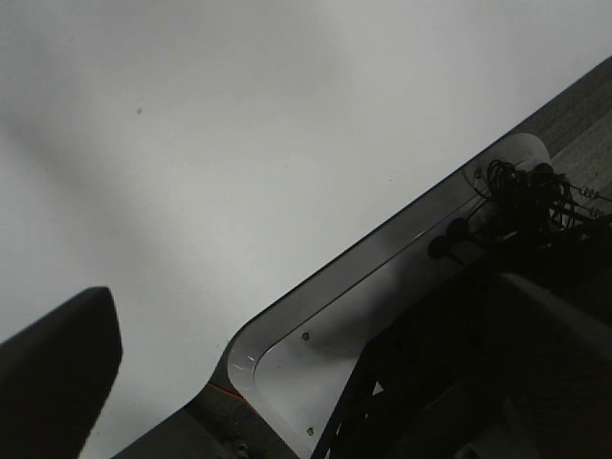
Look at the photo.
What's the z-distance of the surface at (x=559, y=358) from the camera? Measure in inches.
Close to 3.6 inches.
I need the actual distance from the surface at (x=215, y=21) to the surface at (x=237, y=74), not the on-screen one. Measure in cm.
Straight line: 2.5 centimeters.
